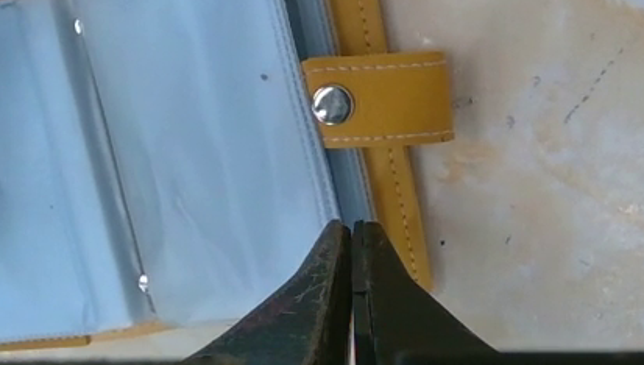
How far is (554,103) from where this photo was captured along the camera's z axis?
16.1 centimetres

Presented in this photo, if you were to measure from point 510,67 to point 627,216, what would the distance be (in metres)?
0.047

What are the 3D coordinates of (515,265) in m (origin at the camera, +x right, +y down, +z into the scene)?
(0.050, 0.021, 0.172)

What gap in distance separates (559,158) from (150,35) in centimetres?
10.7

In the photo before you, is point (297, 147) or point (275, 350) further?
point (297, 147)

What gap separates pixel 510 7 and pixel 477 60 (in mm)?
15

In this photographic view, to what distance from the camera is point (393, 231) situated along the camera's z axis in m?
0.175

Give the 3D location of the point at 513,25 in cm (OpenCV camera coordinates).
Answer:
(4.7, -3.8, 15.9)

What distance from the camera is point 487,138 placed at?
0.547 ft

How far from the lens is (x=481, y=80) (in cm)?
16.4

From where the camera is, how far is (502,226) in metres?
0.171

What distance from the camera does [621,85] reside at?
0.511ft

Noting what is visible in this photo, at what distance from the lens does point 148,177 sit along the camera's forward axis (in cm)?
18.5

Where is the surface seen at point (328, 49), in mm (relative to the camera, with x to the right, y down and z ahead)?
(2, -33, 166)

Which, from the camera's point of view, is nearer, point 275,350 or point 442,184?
point 275,350

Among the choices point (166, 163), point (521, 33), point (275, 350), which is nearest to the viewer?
point (275, 350)

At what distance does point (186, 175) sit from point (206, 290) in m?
0.032

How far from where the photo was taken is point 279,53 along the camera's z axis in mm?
161

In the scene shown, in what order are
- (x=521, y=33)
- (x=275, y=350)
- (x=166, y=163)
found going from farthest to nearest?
(x=166, y=163) > (x=521, y=33) > (x=275, y=350)

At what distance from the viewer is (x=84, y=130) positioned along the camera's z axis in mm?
187

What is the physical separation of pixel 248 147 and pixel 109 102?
42 millimetres

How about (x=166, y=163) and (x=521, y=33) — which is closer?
(x=521, y=33)
